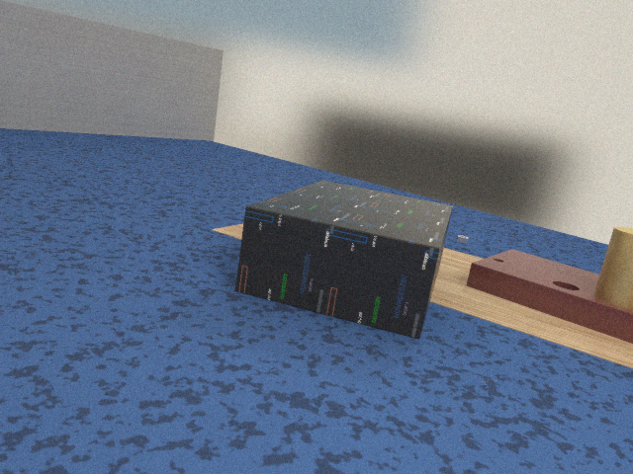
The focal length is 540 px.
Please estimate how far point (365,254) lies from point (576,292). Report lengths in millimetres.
212
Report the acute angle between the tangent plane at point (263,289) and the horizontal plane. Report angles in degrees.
90
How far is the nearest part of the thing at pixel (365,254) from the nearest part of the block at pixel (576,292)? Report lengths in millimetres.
28
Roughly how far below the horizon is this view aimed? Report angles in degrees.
14
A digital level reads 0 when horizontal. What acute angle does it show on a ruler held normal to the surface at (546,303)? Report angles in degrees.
0
